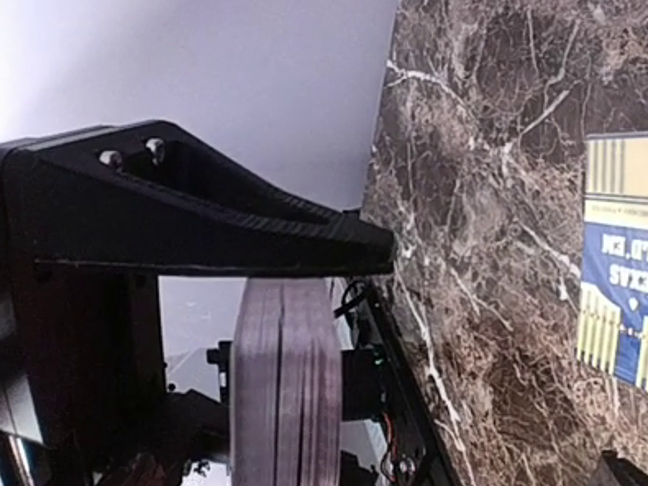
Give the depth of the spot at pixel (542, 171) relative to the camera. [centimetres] 26.2 cm or so.
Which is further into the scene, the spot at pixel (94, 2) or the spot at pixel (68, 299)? the spot at pixel (94, 2)
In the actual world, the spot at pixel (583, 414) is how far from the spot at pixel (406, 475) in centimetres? Just about 22.7 cm.
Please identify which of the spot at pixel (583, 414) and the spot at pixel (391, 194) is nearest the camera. It's the spot at pixel (583, 414).
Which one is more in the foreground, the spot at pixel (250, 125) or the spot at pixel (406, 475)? Pretty sure it's the spot at pixel (406, 475).
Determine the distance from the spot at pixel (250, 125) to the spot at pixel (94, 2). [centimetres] Just about 19.5 cm.
